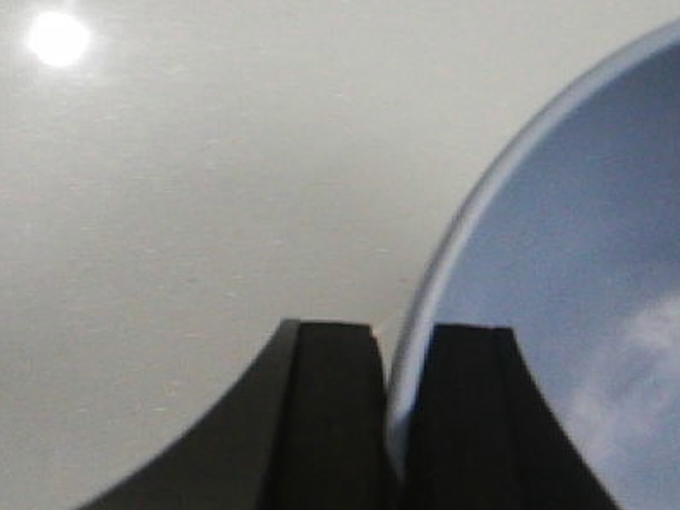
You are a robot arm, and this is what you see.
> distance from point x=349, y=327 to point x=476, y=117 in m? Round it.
0.22 m
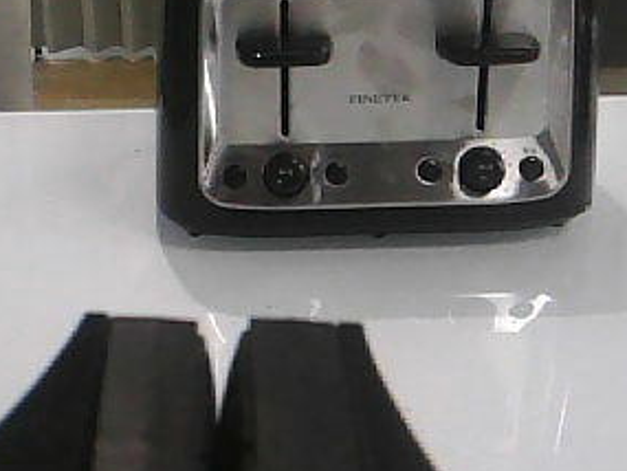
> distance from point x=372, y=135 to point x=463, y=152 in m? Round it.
0.05 m
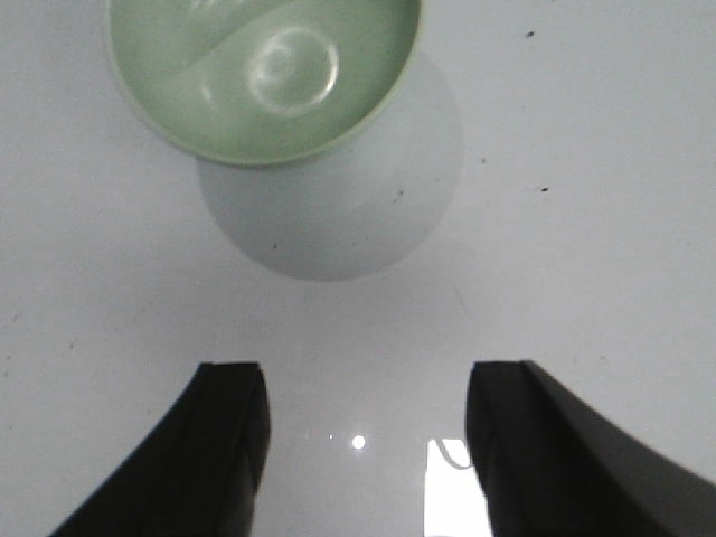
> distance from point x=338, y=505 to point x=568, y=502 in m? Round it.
0.21 m
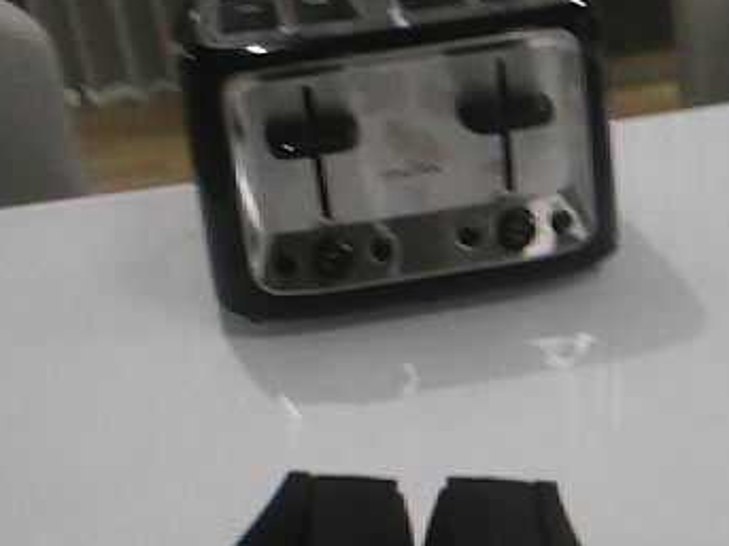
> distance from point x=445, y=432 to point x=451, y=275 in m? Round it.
0.14 m
